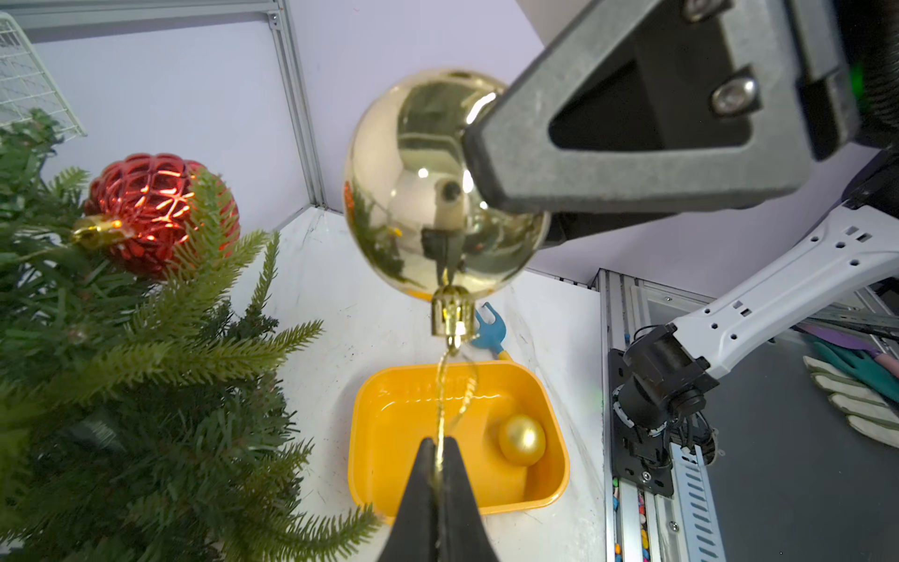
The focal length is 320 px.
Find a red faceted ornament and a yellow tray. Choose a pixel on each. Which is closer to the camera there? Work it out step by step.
Red faceted ornament: pixel (142, 192), depth ~ 13.0 cm
Yellow tray: pixel (394, 412), depth ~ 44.6 cm
Depths: 13.0 < 44.6
Closer to the camera: red faceted ornament
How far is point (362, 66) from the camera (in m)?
0.62
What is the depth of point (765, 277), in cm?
33.9
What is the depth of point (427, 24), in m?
0.54
